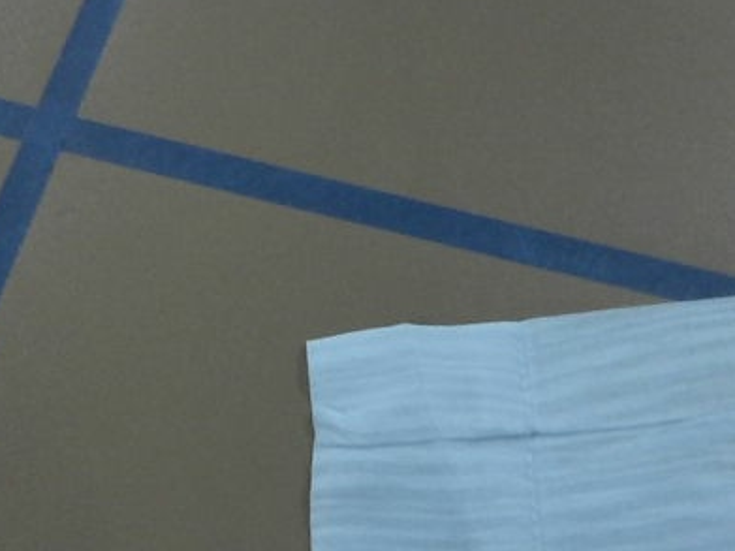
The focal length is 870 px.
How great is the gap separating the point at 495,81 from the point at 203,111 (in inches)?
2.95

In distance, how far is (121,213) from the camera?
20.5 centimetres

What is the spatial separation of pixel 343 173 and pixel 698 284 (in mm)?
88

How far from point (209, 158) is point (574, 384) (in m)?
0.101

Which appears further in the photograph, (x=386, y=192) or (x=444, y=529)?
(x=386, y=192)

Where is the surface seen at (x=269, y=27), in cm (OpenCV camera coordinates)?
(-2.6, -6.5, 22.7)

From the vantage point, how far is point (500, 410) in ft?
0.640

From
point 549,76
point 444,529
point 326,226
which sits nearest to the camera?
point 444,529

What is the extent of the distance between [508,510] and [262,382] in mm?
59

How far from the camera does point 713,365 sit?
0.203m

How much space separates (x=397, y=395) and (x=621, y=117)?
0.309ft

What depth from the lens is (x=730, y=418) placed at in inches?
7.83

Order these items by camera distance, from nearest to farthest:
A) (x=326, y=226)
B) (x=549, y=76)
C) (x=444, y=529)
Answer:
(x=444, y=529) → (x=326, y=226) → (x=549, y=76)

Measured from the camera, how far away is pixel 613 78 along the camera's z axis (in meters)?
0.231

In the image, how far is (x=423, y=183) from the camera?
0.705 ft

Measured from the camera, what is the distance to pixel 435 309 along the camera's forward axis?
20.3 centimetres

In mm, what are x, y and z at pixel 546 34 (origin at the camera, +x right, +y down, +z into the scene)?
(47, -64, 234)

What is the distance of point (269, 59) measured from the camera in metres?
0.224

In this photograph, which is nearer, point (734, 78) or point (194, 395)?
point (194, 395)

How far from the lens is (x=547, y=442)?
19.3cm

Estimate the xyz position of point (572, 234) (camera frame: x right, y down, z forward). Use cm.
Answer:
(4.9, -1.0, 21.4)

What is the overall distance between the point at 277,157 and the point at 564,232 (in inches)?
2.83

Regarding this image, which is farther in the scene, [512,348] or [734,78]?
[734,78]
